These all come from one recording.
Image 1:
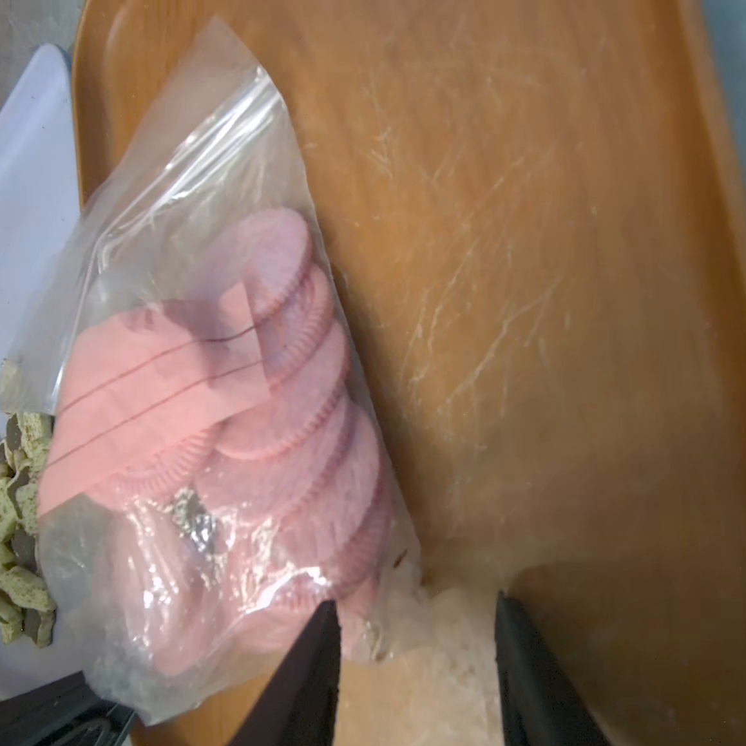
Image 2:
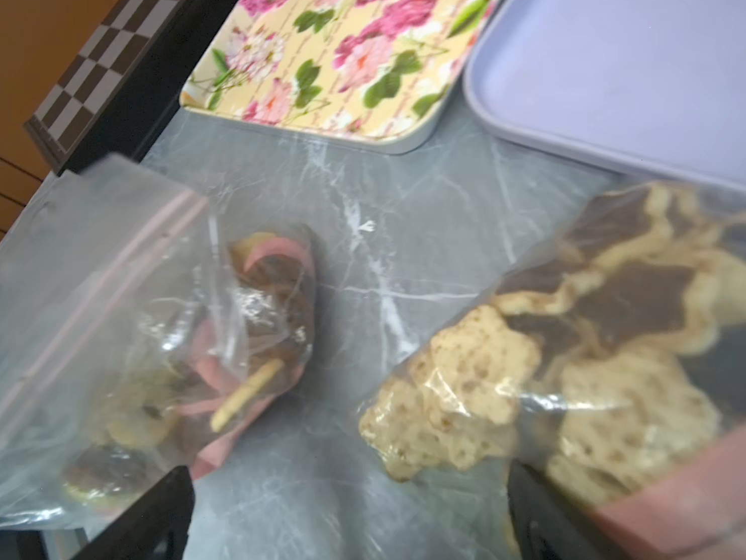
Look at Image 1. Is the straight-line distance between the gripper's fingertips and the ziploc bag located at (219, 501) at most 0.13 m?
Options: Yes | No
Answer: Yes
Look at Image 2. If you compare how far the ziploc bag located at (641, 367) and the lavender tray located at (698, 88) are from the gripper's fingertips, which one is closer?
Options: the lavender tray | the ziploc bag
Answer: the ziploc bag
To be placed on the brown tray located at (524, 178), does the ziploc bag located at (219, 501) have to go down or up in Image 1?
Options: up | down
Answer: up
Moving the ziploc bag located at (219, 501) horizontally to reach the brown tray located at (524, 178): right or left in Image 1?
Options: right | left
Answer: right
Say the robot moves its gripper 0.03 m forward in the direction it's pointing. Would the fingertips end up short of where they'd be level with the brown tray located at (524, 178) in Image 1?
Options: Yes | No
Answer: Yes
